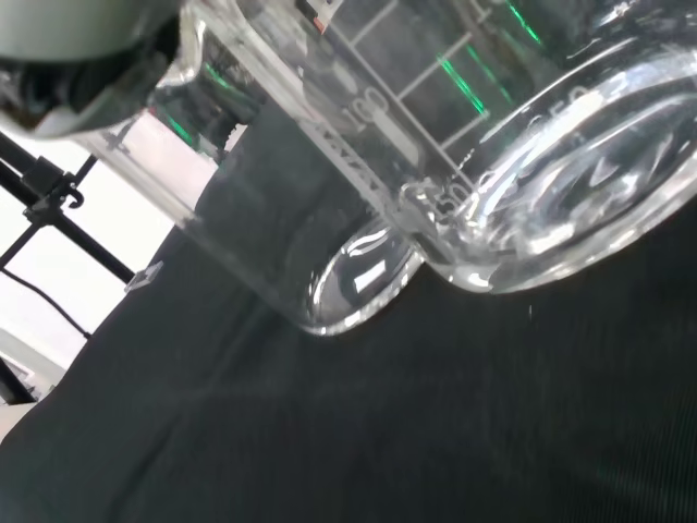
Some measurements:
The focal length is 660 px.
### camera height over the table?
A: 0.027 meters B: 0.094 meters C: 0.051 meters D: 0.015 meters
B

